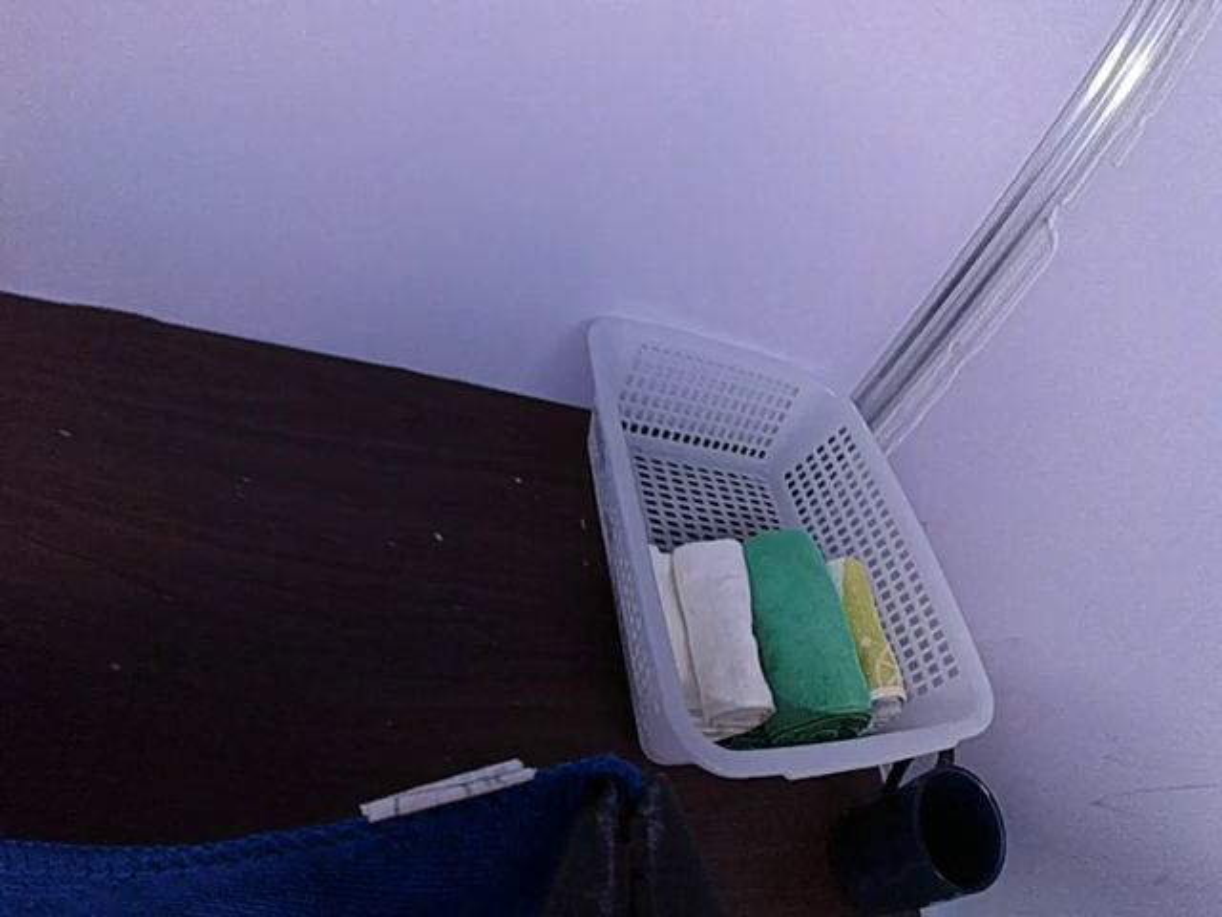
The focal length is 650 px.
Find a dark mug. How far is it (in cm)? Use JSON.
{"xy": [951, 841], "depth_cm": 35.1}
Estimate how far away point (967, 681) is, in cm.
39.1
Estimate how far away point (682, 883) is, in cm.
6.2
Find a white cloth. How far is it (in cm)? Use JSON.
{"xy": [711, 568], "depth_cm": 43.2}
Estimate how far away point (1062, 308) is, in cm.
43.7
